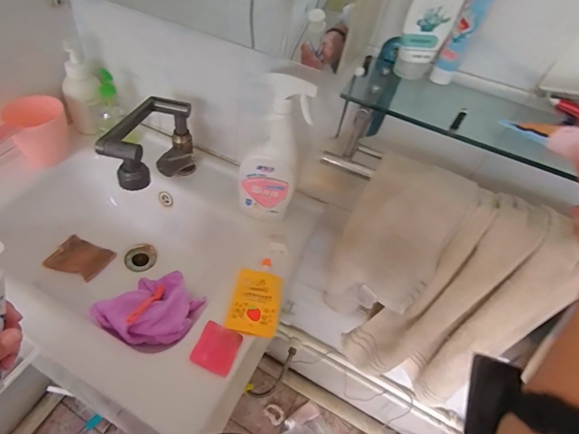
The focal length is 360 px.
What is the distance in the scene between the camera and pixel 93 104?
706 mm

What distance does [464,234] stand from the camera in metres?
0.480

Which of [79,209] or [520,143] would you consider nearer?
[520,143]

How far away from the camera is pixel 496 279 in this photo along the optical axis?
1.592 ft

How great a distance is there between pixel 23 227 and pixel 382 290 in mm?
674

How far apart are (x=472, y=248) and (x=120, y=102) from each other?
744 mm

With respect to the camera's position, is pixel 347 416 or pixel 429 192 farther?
pixel 347 416

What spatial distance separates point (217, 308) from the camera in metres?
0.548

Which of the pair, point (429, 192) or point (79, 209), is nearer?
point (429, 192)

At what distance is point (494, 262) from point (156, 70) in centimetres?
67.1

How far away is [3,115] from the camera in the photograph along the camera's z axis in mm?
600

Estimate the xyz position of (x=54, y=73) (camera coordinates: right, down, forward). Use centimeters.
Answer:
(-49.7, -30.5, 70.5)

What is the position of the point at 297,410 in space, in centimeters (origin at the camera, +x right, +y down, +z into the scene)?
(2.1, 67.1, 125.0)

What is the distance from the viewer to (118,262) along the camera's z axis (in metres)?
0.706

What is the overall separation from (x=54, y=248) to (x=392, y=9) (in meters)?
0.714

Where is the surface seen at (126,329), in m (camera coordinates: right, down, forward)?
(-0.242, 0.167, 0.505)

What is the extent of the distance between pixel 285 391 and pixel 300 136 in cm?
101.7

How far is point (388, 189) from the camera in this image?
1.564 ft

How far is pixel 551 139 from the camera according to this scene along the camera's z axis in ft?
1.210

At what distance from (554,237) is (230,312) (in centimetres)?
42.3

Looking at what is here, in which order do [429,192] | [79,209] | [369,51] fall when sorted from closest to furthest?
[429,192] → [369,51] → [79,209]

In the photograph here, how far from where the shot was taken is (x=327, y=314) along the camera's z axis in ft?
3.431

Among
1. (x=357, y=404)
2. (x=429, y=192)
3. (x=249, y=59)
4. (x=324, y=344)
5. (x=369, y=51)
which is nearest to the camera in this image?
(x=429, y=192)
